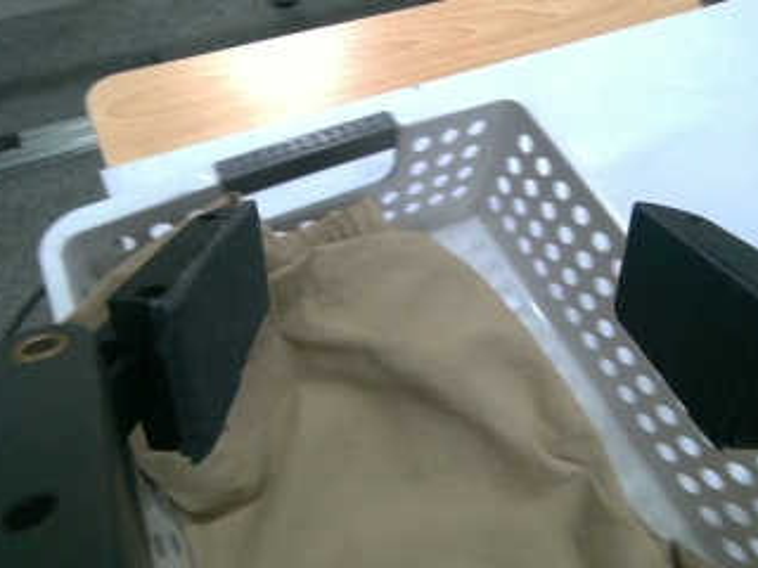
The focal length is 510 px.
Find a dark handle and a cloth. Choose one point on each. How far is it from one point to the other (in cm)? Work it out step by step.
Dark handle: at (304, 147), depth ≈ 20.8 cm
Cloth: at (382, 391), depth ≈ 19.3 cm
Gap in the image plane ≈ 10.1 cm
Depth gap = 20.8 - 19.3 = 1.5 cm
Straight-line distance = √(gap in the image plane² + depth gap²) = √(10.1² + 1.5²) = 10.2 cm
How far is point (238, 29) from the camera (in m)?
1.27
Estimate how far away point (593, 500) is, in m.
0.20
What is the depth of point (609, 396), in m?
0.25
